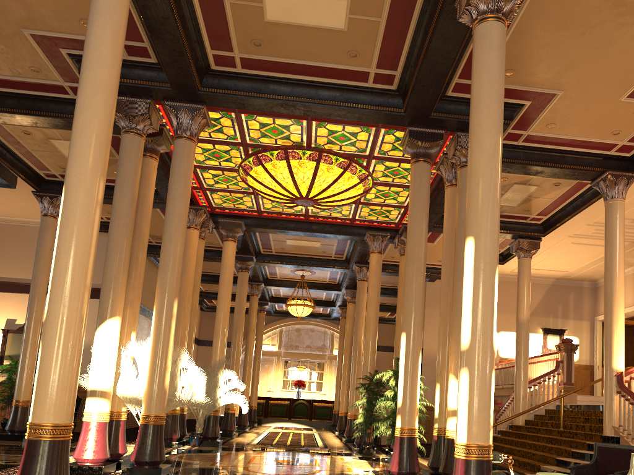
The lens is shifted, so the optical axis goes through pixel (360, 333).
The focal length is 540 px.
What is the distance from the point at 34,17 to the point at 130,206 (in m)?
2.72

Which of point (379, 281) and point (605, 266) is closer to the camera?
point (605, 266)

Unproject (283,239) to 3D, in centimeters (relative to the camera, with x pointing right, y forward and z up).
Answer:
(-238, 1669, 293)

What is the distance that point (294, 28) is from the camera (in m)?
7.25

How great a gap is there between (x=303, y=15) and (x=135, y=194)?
12.4 ft

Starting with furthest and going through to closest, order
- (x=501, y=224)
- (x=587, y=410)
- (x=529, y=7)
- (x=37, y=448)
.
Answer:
1. (x=501, y=224)
2. (x=587, y=410)
3. (x=529, y=7)
4. (x=37, y=448)

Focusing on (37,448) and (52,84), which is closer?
(37,448)

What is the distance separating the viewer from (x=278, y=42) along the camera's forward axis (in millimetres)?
7558

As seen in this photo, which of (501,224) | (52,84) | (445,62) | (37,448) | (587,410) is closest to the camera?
(37,448)

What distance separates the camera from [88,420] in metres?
8.00

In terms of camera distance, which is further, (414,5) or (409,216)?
(409,216)

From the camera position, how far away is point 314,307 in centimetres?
2045

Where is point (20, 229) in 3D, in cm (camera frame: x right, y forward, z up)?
(-1037, 1641, 316)

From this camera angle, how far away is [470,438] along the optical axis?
5126 millimetres

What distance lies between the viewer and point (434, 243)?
16.2m

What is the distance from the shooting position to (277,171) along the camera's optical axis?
10.9 m

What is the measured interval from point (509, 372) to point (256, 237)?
9.50 metres

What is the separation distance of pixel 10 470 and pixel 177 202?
4.70 m

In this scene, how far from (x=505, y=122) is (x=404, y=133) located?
5.46ft

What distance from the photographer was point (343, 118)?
8875mm

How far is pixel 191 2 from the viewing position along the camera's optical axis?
683 cm

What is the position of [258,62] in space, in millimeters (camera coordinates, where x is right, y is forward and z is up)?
(-1561, 8024, 4037)

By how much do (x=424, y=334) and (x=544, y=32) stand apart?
43.6 feet
